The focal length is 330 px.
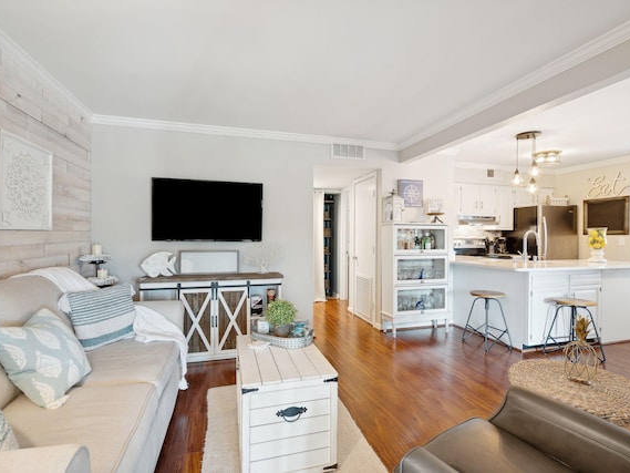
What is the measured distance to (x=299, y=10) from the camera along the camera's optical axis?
6.04ft

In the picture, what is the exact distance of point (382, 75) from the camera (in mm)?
2554

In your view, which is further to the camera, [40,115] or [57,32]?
[40,115]

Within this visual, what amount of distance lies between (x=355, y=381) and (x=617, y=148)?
4936 millimetres

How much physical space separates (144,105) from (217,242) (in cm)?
153

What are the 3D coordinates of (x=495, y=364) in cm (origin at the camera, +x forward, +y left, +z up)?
(320, -178, -126)

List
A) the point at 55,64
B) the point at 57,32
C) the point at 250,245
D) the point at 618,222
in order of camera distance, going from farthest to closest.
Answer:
the point at 618,222 → the point at 250,245 → the point at 55,64 → the point at 57,32

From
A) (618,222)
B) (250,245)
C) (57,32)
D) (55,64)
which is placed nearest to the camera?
(57,32)

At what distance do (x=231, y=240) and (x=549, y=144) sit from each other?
434cm

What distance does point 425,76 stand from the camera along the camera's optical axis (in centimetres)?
255

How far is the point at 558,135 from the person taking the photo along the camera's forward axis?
3.96m

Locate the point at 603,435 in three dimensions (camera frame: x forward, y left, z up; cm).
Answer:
(113, -101, -70)

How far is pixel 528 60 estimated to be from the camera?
227 cm

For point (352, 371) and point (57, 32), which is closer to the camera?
point (57, 32)

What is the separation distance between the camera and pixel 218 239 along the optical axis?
375cm

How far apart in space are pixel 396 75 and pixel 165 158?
257 centimetres

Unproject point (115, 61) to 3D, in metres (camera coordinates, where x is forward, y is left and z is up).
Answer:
(2.43, 1.44, 1.27)

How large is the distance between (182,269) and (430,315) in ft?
10.3

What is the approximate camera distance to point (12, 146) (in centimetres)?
224

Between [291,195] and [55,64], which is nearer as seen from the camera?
[55,64]

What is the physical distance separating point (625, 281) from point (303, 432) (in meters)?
4.39

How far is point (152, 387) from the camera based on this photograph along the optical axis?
175 centimetres

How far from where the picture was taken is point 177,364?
2449 mm
